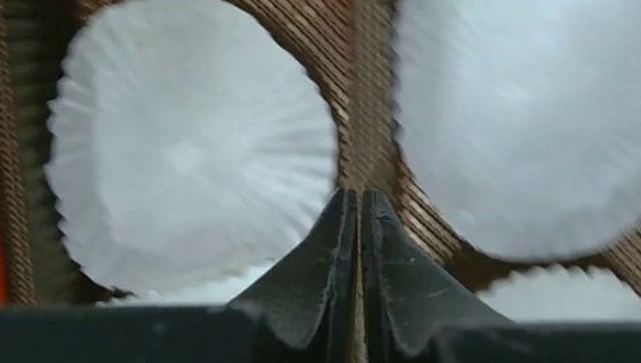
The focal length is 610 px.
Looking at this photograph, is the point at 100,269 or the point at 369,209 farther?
the point at 100,269

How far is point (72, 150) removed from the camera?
213 millimetres

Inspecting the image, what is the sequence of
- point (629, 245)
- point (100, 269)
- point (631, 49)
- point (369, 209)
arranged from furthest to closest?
point (100, 269)
point (629, 245)
point (631, 49)
point (369, 209)

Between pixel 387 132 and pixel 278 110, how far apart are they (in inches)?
1.49

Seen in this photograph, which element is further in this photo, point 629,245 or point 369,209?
point 629,245

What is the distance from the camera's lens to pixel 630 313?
204mm

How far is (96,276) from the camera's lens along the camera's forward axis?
0.224 meters

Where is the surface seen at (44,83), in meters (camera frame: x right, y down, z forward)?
(-0.091, -0.033, 0.203)

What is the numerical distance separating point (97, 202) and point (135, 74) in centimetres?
4.7

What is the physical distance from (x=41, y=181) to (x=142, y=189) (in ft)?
0.108

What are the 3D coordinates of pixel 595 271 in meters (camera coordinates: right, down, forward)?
(0.095, 0.031, 0.206)

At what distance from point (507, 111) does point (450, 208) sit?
38 millimetres

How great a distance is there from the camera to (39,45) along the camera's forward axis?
198mm

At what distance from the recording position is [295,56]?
0.199 meters

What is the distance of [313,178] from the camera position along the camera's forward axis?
208 mm

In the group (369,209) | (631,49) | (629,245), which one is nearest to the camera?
(369,209)

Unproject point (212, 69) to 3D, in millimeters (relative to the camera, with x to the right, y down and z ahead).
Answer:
(-36, -38, 203)

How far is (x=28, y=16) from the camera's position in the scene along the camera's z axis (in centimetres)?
19.1

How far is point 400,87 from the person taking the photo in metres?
0.194

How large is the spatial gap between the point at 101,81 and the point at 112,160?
27 mm

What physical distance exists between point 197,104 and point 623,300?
160 millimetres

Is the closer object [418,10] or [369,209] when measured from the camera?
[369,209]

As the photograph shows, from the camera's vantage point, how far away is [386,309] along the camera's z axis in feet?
0.256
